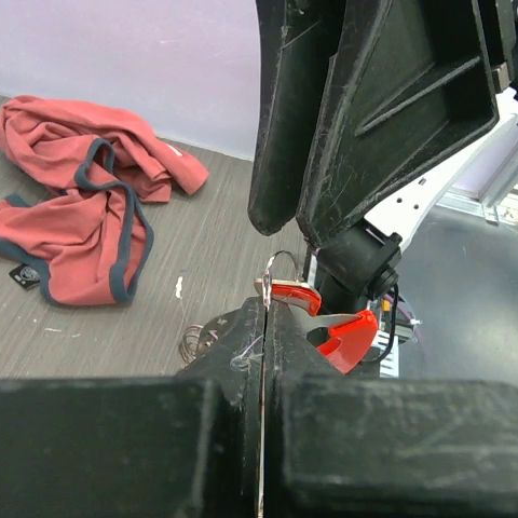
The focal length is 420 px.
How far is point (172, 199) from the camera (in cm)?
62.5
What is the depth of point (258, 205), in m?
0.146
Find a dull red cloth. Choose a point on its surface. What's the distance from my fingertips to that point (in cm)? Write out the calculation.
Where the fingertips would meet: pixel (262, 309), depth ~ 14.9 cm
Dull red cloth: pixel (97, 155), depth ~ 56.4 cm
Ahead = object depth - fingertip depth = 56.4 - 14.9 = 41.5 cm
Right of the fingertips ~ -22.7 cm
Down from the fingertips ~ -15.8 cm
Distance = sqrt(ahead**2 + right**2 + down**2) = sqrt(41.5**2 + (-22.7)**2 + (-15.8)**2) = 49.9 cm
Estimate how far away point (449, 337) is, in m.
0.556
